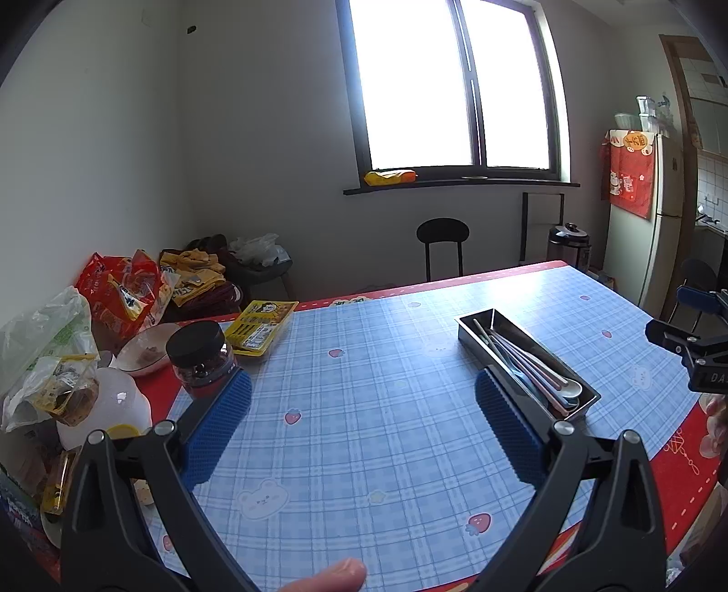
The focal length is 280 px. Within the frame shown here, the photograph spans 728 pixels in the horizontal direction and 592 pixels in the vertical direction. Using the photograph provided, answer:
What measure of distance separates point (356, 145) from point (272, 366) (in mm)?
1152

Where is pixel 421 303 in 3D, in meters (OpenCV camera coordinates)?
(0.132, 0.026, 0.638)

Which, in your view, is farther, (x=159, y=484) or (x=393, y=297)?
(x=393, y=297)

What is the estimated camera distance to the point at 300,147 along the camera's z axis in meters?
1.175

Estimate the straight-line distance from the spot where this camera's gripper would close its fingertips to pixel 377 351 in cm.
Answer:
37.8

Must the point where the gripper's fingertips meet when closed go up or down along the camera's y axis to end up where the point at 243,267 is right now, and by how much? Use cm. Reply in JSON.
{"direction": "up", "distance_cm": 13.5}

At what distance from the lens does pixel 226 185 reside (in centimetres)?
118.0

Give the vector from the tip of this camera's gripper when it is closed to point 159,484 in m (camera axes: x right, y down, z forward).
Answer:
(-0.050, 0.013, -0.088)

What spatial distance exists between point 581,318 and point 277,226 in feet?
4.188

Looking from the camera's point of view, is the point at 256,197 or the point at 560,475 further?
the point at 256,197

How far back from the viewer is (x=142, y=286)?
0.568 m

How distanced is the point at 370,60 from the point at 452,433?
5.308 feet

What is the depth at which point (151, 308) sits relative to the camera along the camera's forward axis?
1.938 ft

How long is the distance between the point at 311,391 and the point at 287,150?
114.8cm

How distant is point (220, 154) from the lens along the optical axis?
43.85 inches

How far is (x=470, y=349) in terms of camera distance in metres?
0.462

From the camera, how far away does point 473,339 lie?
1.458 ft

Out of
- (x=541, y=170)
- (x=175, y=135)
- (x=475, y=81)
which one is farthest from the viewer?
(x=541, y=170)

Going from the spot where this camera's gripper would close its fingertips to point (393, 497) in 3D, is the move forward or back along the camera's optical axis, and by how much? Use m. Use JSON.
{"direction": "forward", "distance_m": 0.119}

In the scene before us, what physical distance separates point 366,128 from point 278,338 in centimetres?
115.0

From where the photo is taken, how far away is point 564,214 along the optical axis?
1.469 meters

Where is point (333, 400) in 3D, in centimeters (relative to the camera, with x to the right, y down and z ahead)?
(-4.7, 16.4, 40.4)

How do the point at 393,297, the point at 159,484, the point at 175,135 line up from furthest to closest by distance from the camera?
the point at 175,135
the point at 393,297
the point at 159,484

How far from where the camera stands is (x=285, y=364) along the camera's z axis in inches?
19.38

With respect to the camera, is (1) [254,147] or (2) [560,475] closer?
(2) [560,475]

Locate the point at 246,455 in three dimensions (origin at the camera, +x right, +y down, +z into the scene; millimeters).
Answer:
(-161, 223, 311)

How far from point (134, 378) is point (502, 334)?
2.595 ft
